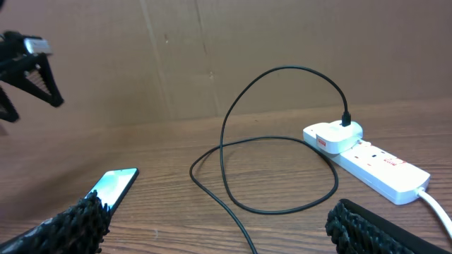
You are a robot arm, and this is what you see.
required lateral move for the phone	left
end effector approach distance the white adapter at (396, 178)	17cm
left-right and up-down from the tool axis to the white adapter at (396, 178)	22cm to the right; 11cm down
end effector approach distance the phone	27cm
